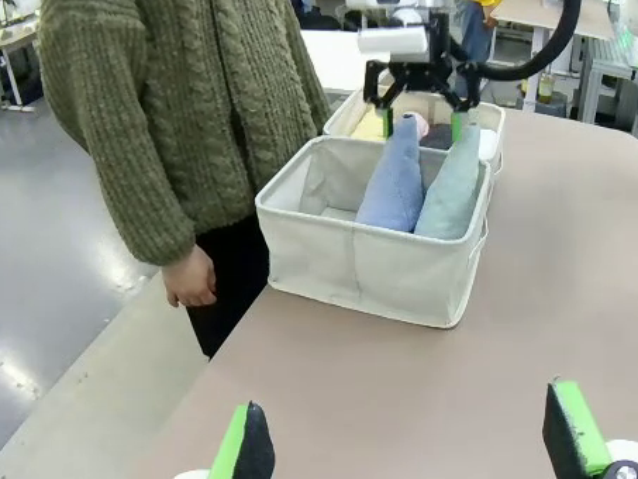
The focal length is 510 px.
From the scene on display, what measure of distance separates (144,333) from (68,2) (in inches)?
59.62

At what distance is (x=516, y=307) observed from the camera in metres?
0.664

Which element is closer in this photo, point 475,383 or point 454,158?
point 475,383

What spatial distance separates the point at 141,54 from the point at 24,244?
225.0 centimetres

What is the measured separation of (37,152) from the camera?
3262mm

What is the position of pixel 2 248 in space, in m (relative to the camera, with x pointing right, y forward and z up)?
(-1.709, 2.393, -0.033)

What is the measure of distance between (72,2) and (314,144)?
421 millimetres

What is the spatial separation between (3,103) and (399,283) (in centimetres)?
489.2

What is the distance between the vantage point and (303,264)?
0.673 meters

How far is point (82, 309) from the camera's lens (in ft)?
6.511

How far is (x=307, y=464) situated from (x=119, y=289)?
69.85 inches

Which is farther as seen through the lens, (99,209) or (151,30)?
(99,209)

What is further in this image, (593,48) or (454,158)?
(593,48)

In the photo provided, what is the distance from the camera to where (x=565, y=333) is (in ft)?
2.028

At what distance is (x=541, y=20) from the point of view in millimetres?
1944

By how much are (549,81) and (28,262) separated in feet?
9.843

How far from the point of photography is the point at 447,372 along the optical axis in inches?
23.21

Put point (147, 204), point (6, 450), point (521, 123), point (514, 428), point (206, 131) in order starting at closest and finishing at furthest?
point (514, 428) < point (147, 204) < point (206, 131) < point (521, 123) < point (6, 450)

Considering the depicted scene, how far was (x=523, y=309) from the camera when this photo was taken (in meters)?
0.660

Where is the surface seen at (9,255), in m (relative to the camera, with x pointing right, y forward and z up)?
(-1.620, 2.336, -0.069)

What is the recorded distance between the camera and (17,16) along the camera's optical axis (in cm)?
433.2

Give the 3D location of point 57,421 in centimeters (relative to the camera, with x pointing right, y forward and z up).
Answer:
(-91.7, 153.6, -61.8)

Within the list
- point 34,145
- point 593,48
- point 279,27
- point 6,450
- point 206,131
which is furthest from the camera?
point 34,145
